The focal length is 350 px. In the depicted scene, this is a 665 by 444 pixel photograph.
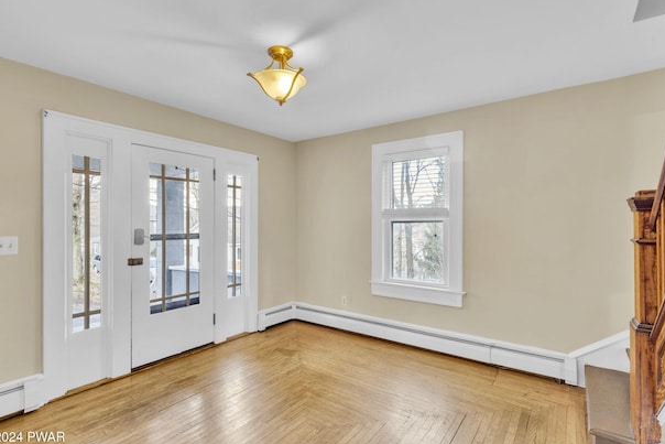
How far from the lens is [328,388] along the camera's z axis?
2.78 metres

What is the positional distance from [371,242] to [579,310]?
203cm

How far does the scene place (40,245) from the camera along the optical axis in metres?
2.52

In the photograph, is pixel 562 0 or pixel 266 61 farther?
pixel 266 61

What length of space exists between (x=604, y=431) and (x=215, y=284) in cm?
333

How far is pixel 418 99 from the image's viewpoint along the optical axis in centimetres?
315

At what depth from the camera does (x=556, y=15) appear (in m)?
1.89

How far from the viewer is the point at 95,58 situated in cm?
238

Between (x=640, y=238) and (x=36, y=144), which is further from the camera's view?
(x=36, y=144)

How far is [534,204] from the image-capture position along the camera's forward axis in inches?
118

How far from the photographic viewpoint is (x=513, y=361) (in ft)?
10.1

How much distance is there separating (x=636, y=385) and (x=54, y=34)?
12.2 ft

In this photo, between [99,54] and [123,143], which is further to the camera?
[123,143]

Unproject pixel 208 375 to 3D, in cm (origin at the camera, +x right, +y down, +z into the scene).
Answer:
(-108, 133, 301)

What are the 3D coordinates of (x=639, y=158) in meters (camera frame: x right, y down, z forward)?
(2.29, -0.48, 2.57)

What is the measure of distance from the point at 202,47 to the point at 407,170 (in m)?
2.36

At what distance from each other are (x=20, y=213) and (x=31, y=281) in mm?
488

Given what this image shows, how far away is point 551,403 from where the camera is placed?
2.54m

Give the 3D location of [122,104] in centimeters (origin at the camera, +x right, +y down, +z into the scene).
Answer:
(-179, -101, 298)

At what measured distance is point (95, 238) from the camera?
2.85m

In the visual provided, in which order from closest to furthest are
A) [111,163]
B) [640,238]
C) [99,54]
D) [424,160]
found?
[640,238], [99,54], [111,163], [424,160]

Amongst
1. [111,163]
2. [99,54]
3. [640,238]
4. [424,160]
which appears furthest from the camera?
[424,160]

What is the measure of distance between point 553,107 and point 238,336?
3.86 metres
